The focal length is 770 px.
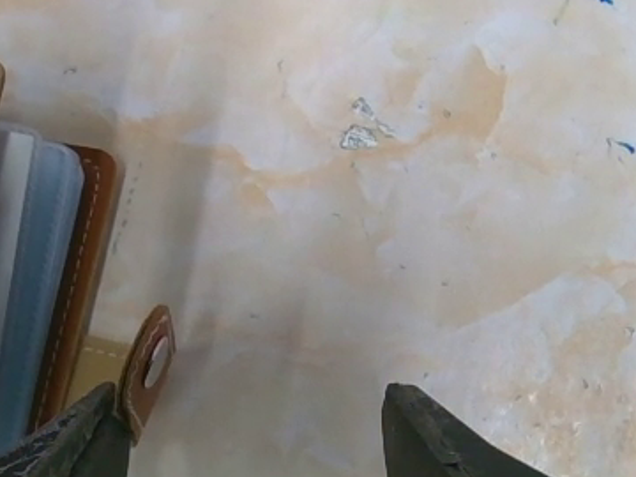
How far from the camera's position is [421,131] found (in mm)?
174

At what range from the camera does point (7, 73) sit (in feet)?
0.577

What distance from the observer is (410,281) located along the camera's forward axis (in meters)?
0.169

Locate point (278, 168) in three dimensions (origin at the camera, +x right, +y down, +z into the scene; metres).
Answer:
(-0.009, -0.015, 0.173)

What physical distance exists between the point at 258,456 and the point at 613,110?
4.31 inches

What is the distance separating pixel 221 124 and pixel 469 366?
7.7cm

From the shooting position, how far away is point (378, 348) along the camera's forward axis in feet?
0.547

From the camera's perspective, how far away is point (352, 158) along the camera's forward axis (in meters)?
0.173

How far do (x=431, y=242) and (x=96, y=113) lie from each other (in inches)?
3.20

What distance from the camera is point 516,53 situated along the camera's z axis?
17.6cm

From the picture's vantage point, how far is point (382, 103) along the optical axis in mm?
175

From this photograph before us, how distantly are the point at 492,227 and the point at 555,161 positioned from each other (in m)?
0.020

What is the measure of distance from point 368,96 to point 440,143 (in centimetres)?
1.9

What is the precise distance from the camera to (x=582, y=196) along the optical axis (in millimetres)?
172

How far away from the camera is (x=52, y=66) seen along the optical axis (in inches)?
6.93

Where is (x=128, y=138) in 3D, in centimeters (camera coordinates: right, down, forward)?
(-4.3, -2.2, 17.4)

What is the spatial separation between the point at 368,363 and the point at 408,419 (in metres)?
0.043

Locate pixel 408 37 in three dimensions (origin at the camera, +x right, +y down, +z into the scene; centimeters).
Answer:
(2.0, -4.5, 17.7)
